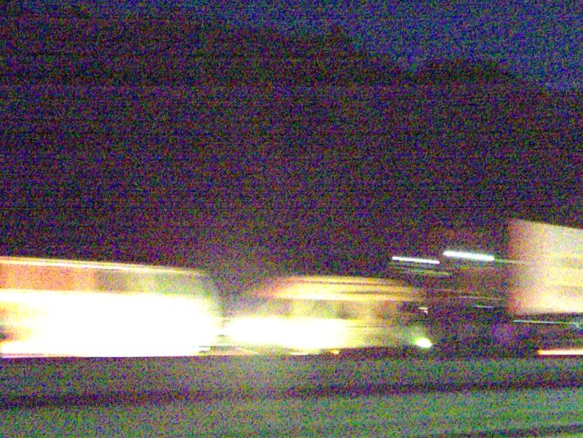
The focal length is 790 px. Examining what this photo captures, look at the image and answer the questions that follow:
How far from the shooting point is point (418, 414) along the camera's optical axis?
3036 millimetres

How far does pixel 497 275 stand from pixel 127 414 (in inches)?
720

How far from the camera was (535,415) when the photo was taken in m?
3.42

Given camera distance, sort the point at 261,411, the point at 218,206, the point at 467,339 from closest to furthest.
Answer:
the point at 261,411
the point at 467,339
the point at 218,206

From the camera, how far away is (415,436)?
3.09 metres

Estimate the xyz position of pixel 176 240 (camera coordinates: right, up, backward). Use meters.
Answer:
(-10.88, -1.95, -74.02)

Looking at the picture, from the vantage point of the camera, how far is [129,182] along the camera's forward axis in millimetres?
72574

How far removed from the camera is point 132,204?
237 feet

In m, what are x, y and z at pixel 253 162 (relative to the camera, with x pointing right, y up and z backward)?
(-3.81, 5.23, -78.97)

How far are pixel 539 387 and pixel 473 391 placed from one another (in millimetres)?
502

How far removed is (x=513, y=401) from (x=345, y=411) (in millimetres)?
863

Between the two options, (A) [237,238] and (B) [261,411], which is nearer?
(B) [261,411]

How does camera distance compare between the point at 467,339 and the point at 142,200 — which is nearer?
the point at 467,339

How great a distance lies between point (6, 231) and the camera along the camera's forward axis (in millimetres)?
69653

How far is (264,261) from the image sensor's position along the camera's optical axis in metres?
74.3

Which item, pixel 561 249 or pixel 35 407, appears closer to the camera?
pixel 35 407

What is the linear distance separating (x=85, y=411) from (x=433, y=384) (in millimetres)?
1652

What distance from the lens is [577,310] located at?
21655 millimetres

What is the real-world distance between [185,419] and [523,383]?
75.2 inches

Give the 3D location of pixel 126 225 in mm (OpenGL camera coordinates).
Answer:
(-15588, -583, -74049)

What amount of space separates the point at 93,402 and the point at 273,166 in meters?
78.6

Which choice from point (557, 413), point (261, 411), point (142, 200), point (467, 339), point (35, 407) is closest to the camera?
point (35, 407)

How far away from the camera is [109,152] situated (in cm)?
7704
